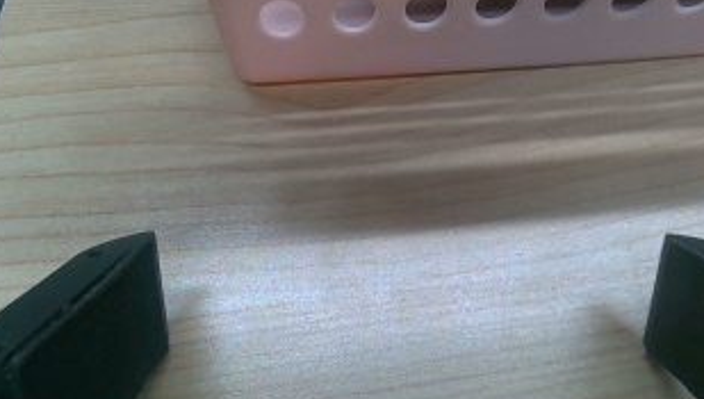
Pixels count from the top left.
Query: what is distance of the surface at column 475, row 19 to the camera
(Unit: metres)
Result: Its depth is about 0.157 m.
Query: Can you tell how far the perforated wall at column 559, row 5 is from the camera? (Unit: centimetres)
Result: Around 15.9 cm.
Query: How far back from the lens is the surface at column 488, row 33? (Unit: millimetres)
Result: Roughly 161 mm from the viewpoint.
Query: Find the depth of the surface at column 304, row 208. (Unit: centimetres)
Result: About 14.5 cm from the camera.
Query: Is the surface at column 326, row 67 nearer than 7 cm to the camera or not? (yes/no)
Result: no
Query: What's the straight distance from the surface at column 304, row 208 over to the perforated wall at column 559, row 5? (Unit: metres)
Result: 0.104 m or so.
